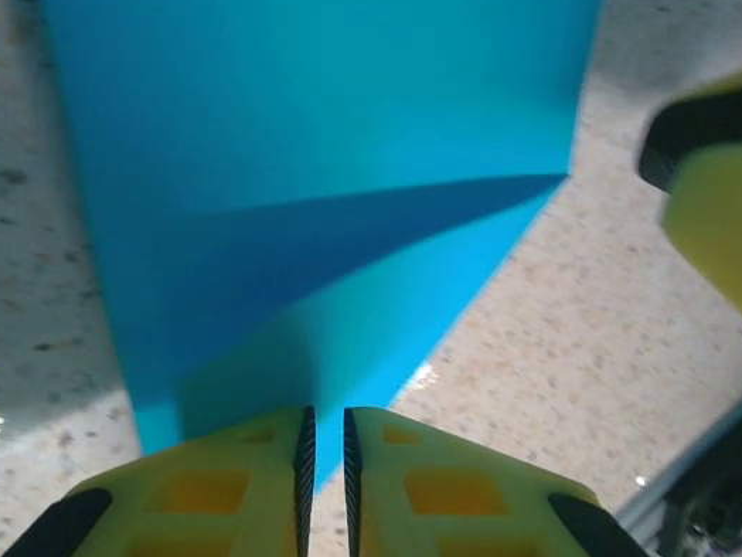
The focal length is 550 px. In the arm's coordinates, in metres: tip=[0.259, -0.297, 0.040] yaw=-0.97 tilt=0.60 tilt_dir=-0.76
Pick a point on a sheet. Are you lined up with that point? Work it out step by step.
Sheet: at (322, 104)
Spot straight below the gripper: (260, 362)
Error right in the picture: about 0.016 m
Error up in the picture: about 0.051 m
Picture right, in the arm's axes = (cos(yaw), sin(yaw)) = (cos(-0.97), sin(-0.97)) = (0.565, -0.825)
Picture up, in the arm's axes = (-sin(yaw), cos(yaw)) = (0.825, 0.565)
Move = error right * picture right + error up * picture up = 0.016 * (0.565, -0.825) + 0.051 * (0.825, 0.565) = (0.051, 0.016) m
New position = tip + move = (0.259, -0.297) + (0.051, 0.016) = (0.310, -0.281) m
Distance to move = sqrt(0.051^2 + 0.016^2) = 0.053 m
Lined up (within 0.02 m)? 0.053 >= 0.02, so no
